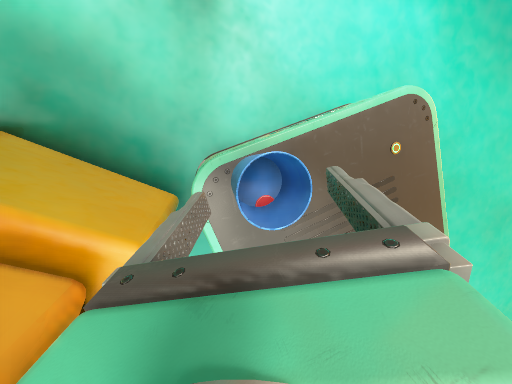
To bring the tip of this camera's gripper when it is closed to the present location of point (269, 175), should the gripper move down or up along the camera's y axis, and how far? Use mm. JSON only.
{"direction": "up", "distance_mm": 25}

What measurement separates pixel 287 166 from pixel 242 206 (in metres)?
0.081

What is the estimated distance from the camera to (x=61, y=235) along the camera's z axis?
0.208 metres

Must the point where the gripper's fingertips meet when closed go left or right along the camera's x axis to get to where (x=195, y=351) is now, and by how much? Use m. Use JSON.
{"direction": "left", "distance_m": 0.022}

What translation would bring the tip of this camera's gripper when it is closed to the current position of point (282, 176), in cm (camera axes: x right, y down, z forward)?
(3.2, -2.3, 12.3)

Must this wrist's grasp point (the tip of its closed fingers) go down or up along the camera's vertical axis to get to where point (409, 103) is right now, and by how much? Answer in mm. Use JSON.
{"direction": "up", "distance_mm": 153}

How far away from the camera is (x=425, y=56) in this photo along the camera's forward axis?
0.630 m

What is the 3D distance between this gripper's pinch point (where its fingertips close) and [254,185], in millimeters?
119

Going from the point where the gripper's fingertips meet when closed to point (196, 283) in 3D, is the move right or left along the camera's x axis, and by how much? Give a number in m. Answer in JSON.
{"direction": "left", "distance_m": 0.028}

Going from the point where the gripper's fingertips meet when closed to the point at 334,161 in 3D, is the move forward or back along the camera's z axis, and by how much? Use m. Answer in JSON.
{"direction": "forward", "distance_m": 0.152}

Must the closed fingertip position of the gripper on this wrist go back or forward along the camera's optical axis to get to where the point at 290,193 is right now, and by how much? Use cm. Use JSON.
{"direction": "forward", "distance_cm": 9.8}

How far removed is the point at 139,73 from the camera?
46.2cm

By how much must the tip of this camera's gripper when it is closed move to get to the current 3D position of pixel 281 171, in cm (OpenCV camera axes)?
(3.0, -3.1, 11.9)

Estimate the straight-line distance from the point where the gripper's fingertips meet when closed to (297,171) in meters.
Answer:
0.085

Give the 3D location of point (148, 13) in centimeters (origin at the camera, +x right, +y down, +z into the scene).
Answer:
(-23.6, -39.3, 44.5)

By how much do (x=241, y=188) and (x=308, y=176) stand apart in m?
0.106

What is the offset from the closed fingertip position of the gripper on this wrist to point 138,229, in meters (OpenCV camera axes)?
(-0.164, 0.050, 0.083)

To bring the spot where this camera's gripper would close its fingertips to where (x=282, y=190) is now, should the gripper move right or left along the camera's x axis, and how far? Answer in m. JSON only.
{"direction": "right", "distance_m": 0.032}

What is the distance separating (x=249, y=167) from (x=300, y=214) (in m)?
0.105

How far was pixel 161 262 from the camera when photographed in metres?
0.080
